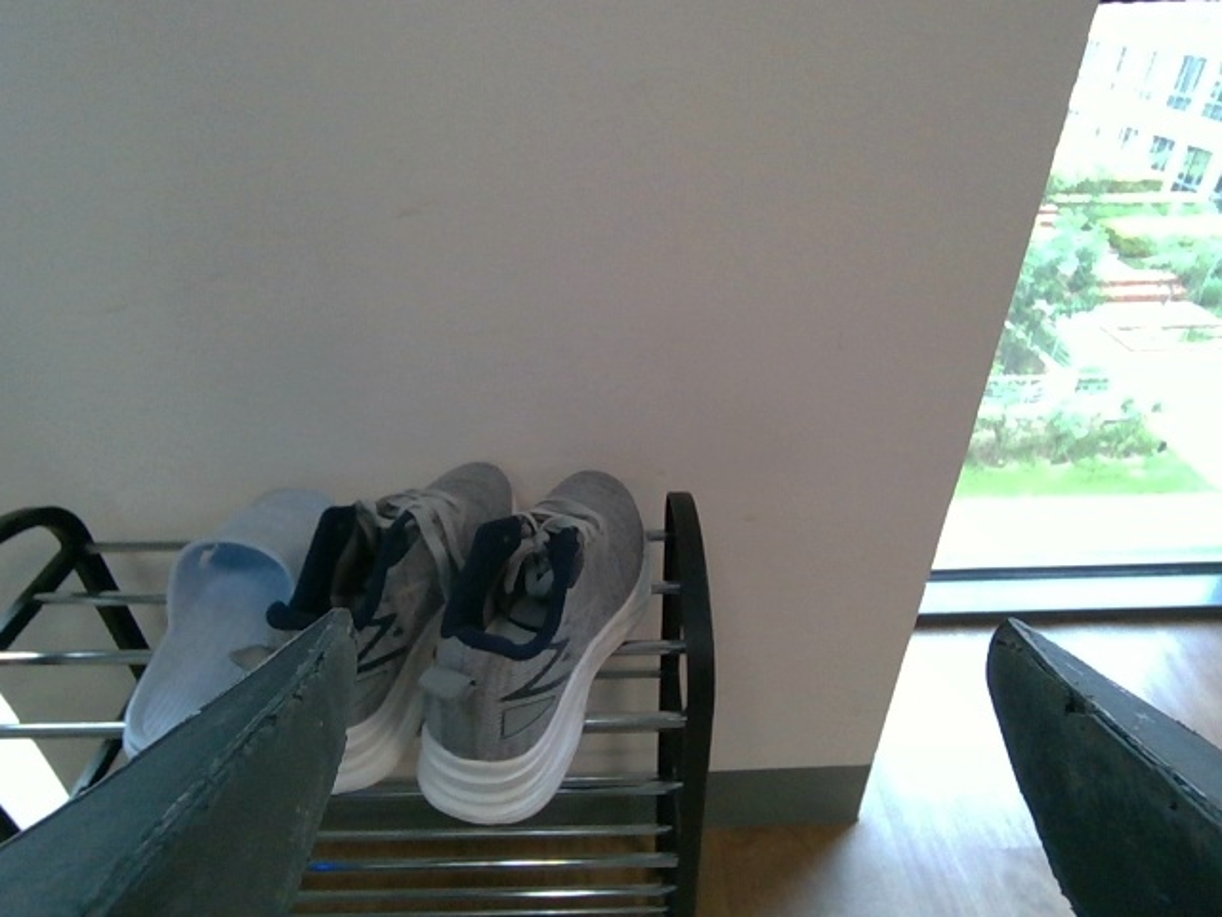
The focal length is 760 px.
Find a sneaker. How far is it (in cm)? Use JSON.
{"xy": [554, 583], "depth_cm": 44.3}
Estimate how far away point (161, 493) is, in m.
0.620
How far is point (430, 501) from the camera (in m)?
0.500
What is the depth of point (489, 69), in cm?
47.1
